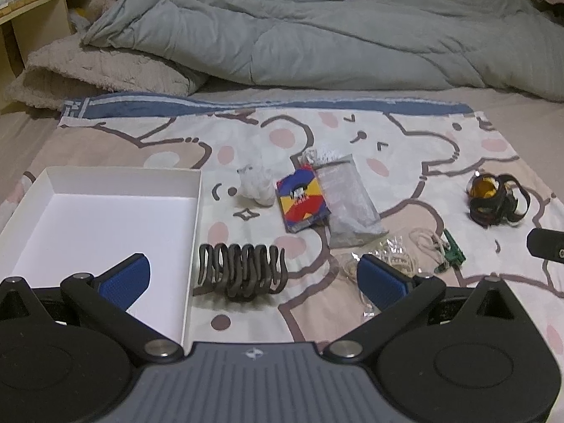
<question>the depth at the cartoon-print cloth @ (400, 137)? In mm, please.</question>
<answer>550 millimetres</answer>
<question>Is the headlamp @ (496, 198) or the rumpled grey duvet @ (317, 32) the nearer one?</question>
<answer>the headlamp</answer>
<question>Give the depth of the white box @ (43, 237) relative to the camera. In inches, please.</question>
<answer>15.4 inches</answer>
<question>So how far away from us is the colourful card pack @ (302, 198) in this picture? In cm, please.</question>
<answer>42.8 centimetres</answer>
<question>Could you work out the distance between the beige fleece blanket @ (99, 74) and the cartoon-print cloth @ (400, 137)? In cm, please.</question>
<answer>64.6 centimetres</answer>
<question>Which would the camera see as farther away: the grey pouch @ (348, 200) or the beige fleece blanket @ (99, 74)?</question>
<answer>the beige fleece blanket</answer>
